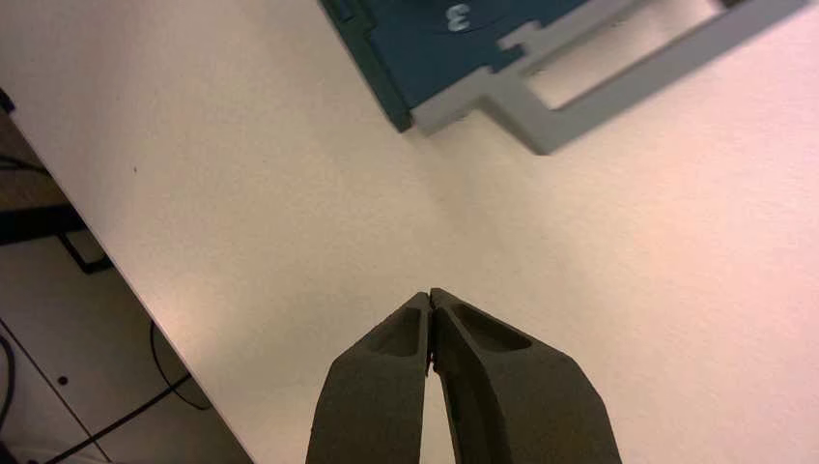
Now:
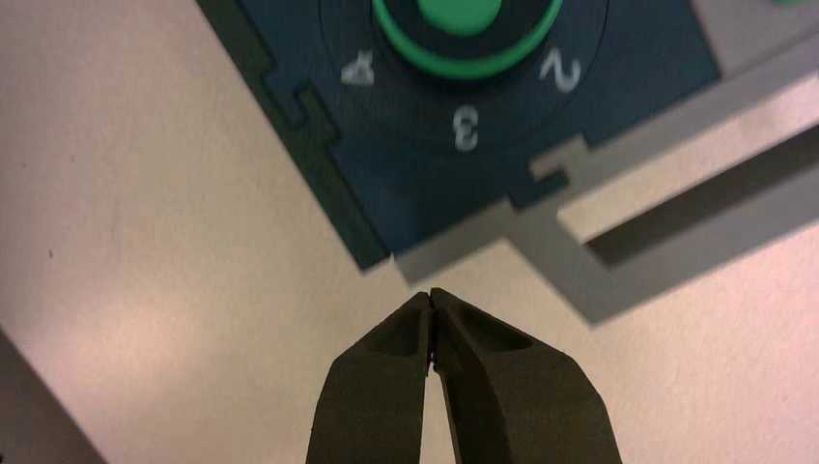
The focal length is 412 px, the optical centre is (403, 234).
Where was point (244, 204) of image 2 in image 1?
[291, 123]
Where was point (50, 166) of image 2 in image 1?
[138, 97]
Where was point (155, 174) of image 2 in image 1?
[220, 101]
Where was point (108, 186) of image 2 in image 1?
[183, 111]
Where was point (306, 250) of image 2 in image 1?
[340, 159]
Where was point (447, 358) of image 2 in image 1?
on the gripper
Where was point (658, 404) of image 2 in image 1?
[624, 282]
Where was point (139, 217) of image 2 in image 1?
[207, 136]
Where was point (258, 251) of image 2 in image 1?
[301, 161]
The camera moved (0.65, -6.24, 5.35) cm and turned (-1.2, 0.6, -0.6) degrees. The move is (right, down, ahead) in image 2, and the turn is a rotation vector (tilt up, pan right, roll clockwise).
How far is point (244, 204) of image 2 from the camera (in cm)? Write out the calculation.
Match in image 1: (291, 123)
Lens distortion: small
Corrected for the turn = (291, 123) rotated by (1.2, -0.6, 0.6) degrees = (287, 112)
Parallax in y = 112 - 204 = -92 px
Pixels from centre = 112 - 234 = -122 px
Depth = (focal length × move down - pixels from centre × move ahead) / parallax = (412 × (-6.24) - (-122) × 5.35) / (-92) = (-2570.88 - (-652.7)) / (-92) = -1918.18 / (-92) = 20.8 cm
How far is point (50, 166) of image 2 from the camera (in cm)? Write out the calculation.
Match in image 1: (138, 97)
Lens distortion: small
Corrected for the turn = (138, 97) rotated by (1.2, -0.6, 0.6) degrees = (131, 84)
Parallax in y = 84 - 166 = -82 px
Pixels from centre = 84 - 234 = -150 px
Depth = (focal length × move down - pixels from centre × move ahead) / parallax = (412 × (-6.24) - (-150) × 5.35) / (-82) = (-2570.88 - (-802.5)) / (-82) = -1768.38 / (-82) = 21.6 cm
